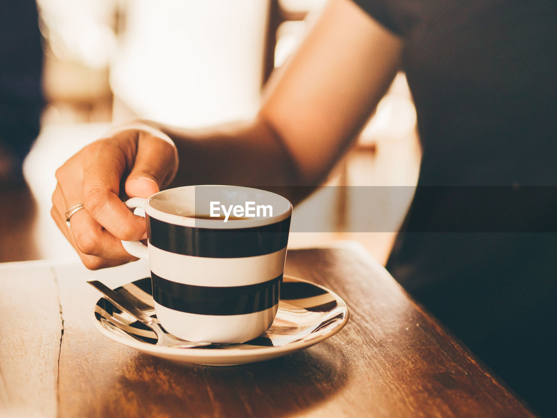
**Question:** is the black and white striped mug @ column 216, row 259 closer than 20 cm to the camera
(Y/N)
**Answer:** N.

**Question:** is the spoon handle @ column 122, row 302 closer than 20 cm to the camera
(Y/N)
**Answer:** N.

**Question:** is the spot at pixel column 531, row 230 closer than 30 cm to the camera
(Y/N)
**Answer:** N.

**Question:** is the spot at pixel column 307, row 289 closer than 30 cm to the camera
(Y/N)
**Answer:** N.

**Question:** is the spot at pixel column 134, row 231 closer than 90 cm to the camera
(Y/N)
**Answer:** Y.

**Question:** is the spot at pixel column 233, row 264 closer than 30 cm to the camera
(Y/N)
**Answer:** N.

